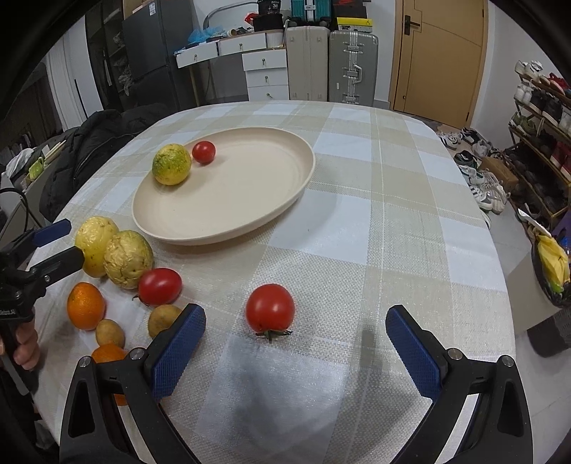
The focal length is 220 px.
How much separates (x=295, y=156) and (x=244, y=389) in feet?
0.751

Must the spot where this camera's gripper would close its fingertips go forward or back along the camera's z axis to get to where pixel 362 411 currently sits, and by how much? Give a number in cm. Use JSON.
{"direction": "back", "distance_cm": 3.3}

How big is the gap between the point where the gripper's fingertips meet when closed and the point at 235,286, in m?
0.050

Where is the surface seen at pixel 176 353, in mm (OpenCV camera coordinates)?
(-49, 44, 73)

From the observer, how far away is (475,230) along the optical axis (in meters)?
0.177

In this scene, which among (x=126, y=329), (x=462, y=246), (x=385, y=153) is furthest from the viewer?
(x=385, y=153)

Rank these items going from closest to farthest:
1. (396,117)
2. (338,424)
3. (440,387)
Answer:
(440,387) → (338,424) → (396,117)

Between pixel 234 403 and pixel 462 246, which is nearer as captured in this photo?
pixel 234 403

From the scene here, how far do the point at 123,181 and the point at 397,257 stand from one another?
15.54 inches

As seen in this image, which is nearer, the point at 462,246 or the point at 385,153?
the point at 462,246

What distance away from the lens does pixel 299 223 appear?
184 mm

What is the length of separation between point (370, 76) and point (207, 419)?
181.7 centimetres

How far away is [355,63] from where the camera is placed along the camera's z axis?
3.628 ft

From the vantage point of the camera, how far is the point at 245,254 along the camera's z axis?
0.548 feet

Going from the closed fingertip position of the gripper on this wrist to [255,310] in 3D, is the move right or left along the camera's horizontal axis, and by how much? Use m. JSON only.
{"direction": "left", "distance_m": 0.023}

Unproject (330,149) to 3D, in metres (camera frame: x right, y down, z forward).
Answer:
(0.046, -0.127, 0.263)

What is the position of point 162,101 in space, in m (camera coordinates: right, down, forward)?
(-1.301, -1.416, 1.481)

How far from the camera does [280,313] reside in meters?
0.115

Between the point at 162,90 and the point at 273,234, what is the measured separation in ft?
7.437

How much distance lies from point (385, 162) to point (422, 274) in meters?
0.161

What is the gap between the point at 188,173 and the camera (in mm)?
224

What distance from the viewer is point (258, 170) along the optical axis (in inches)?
9.03

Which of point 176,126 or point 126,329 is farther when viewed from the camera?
point 176,126

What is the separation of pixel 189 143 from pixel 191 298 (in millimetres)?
218

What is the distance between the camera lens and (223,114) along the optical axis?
1.317 feet

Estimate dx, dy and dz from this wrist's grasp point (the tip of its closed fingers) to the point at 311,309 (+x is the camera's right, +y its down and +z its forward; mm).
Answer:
(9, 4, 10)

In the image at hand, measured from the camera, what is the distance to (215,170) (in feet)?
0.776
